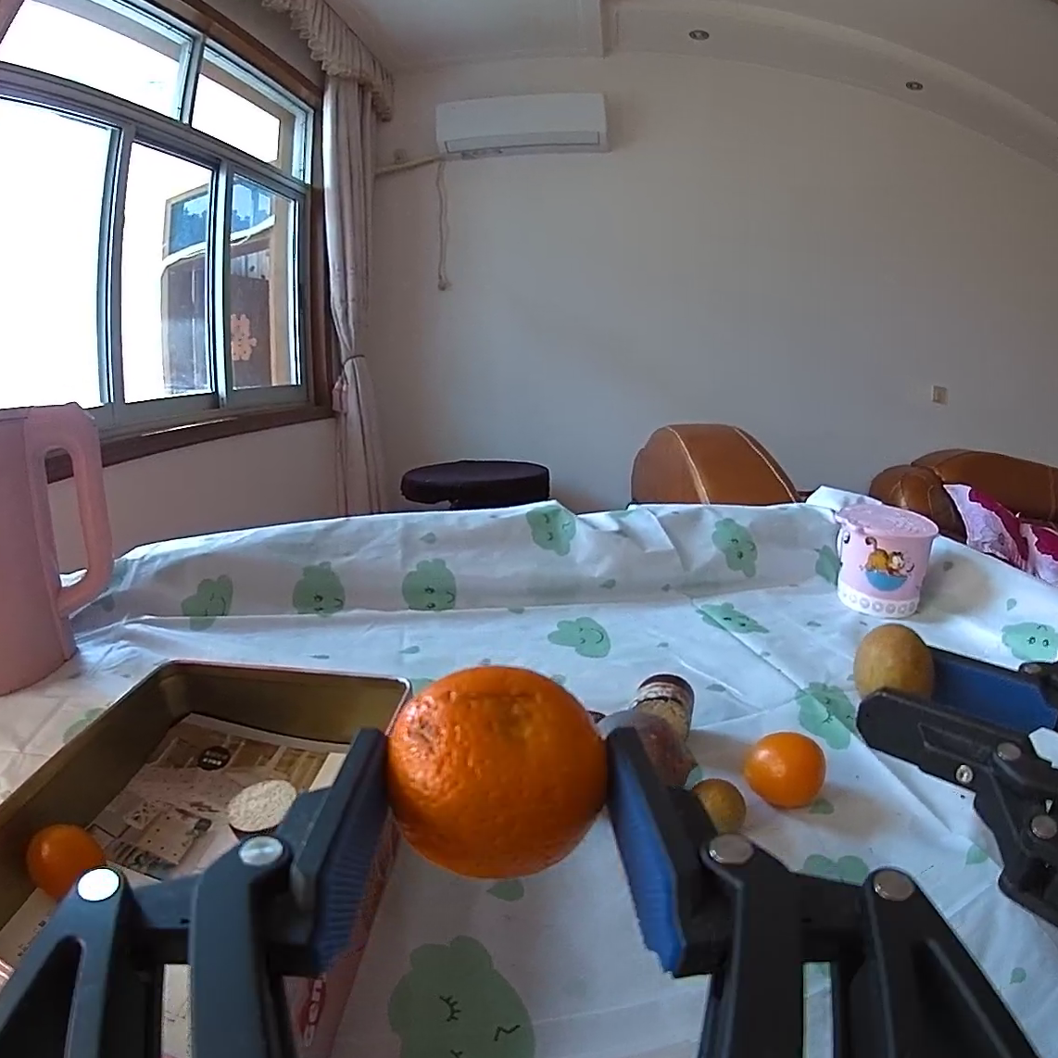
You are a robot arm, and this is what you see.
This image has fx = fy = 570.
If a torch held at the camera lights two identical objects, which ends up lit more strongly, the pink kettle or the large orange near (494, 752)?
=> the large orange
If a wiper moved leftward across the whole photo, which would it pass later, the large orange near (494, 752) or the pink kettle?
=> the pink kettle
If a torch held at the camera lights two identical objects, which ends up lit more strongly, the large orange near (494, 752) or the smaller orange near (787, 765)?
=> the large orange
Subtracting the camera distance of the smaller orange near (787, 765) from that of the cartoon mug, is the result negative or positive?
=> positive
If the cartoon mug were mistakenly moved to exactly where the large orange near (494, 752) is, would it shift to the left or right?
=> left
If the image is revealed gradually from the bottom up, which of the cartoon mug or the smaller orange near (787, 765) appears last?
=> the cartoon mug
